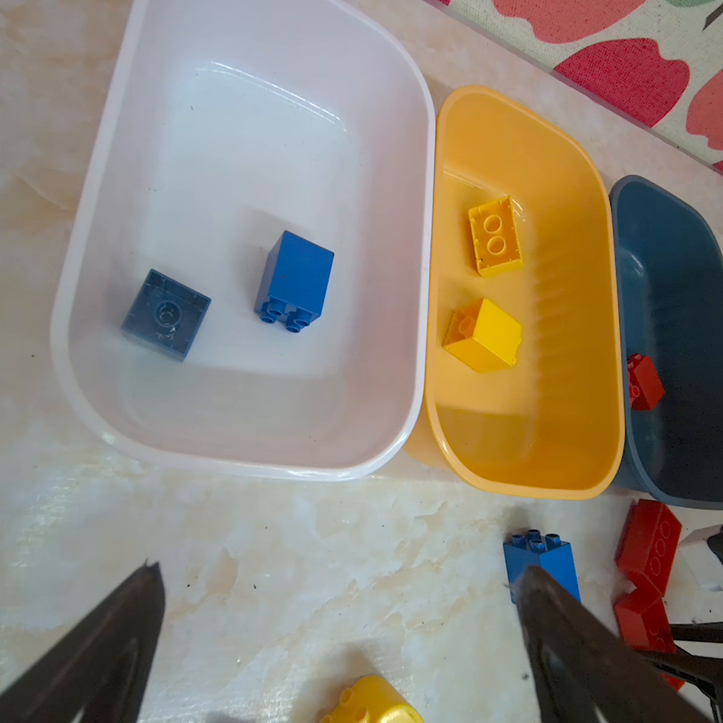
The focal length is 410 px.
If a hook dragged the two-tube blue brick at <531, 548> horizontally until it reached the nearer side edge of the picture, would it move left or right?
right

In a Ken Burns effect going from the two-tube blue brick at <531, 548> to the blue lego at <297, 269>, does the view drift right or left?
left

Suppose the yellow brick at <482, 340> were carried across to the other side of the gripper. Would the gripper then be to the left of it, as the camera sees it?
no

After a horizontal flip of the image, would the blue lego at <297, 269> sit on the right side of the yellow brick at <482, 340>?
yes

